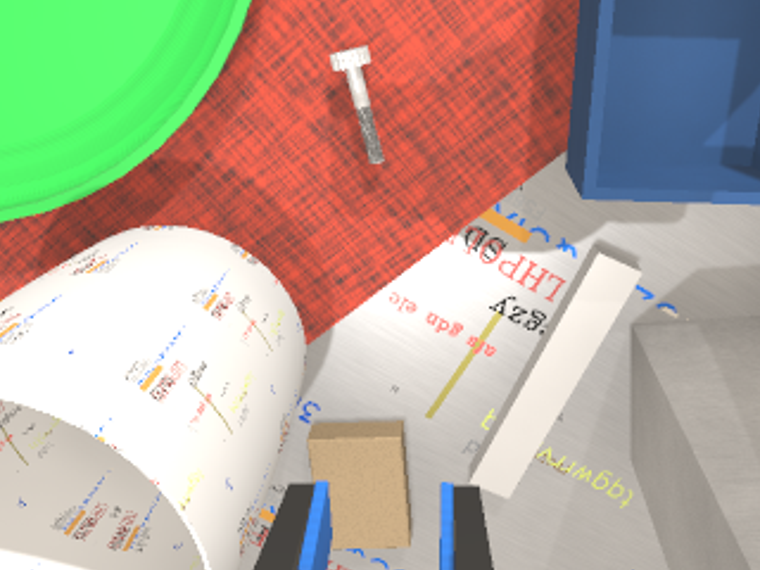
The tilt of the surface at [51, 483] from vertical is 2 degrees.
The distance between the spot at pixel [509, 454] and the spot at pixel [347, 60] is 17.8 centimeters.
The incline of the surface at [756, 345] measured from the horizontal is 90 degrees.
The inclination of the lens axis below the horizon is 68 degrees.
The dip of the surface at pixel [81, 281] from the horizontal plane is 89 degrees.
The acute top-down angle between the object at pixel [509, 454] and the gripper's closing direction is 66 degrees.
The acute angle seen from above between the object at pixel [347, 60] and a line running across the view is 76 degrees.
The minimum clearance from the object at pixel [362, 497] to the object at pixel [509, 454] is 2.8 centimeters.
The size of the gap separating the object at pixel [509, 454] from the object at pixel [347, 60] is 9.1 centimeters.
